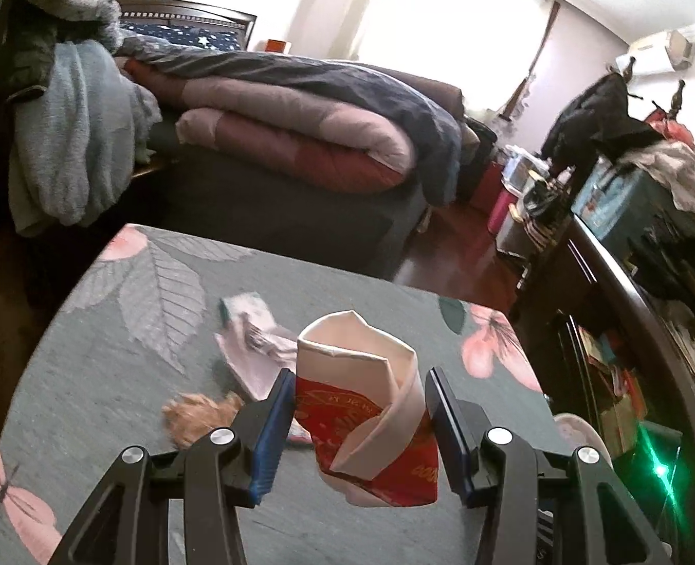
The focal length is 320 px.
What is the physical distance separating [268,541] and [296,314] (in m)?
0.219

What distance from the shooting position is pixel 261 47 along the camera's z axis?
93.18 inches

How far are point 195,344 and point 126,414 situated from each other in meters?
0.091

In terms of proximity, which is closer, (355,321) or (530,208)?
(355,321)

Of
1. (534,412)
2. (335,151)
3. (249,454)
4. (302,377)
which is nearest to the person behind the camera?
(249,454)

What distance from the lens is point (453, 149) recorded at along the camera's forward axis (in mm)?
524

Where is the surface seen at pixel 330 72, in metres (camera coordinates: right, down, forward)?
(-0.037, -0.421, 0.532)

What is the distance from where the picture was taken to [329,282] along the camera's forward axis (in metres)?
0.380

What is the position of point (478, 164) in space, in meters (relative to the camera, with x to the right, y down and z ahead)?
(1.144, -1.050, 2.468)

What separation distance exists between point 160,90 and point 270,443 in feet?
2.995

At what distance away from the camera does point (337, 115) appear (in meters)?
0.516

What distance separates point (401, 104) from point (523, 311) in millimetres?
1204

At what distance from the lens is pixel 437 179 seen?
1.847 ft

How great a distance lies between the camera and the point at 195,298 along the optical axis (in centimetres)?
29.1

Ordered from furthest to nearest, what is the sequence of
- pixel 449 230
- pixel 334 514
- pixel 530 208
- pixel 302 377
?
pixel 449 230 > pixel 530 208 > pixel 334 514 > pixel 302 377

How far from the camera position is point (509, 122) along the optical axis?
2409 mm

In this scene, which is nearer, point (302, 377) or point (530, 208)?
point (302, 377)

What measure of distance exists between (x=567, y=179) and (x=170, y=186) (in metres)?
1.907

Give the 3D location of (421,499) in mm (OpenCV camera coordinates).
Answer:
(28, 83, 98)

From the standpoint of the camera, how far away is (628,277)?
66.2 centimetres

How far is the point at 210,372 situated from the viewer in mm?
238

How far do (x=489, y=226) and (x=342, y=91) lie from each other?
2.249 metres

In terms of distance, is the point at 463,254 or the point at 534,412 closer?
the point at 534,412
